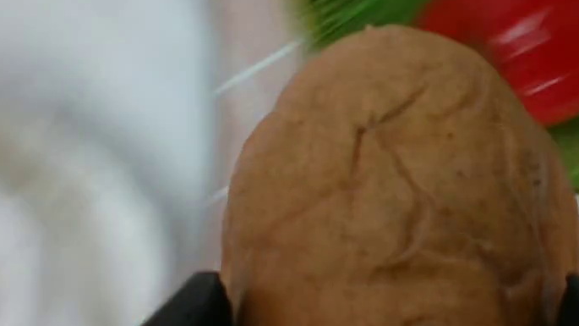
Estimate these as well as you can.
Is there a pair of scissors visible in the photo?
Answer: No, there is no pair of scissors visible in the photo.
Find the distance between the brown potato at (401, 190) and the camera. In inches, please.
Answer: Around 4.0 inches.
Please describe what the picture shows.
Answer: The picture shows a close view of a brown, creased, rounded object resembling a potato or bread roll near dark gripper fingers, with blurred red, green and white items in the background.
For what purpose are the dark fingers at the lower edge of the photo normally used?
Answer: They are normally used to grasp and hold objects.
